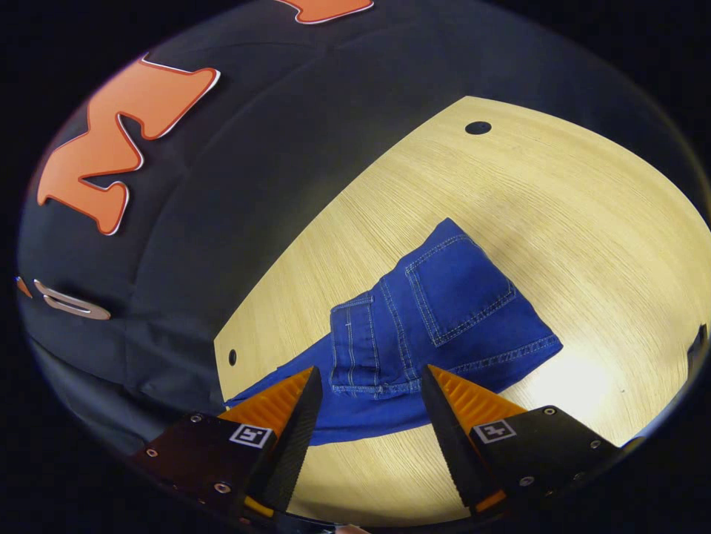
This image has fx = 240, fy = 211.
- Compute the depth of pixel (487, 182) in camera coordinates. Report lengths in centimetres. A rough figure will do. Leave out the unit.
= 30
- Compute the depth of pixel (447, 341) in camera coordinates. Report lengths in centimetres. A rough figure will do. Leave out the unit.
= 21
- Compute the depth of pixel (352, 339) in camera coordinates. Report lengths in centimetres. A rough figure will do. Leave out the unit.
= 28
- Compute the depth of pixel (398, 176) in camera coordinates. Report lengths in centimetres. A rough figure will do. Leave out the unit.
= 43
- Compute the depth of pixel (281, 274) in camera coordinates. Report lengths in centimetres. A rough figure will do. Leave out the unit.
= 55
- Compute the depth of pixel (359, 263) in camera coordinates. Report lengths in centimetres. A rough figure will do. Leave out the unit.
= 40
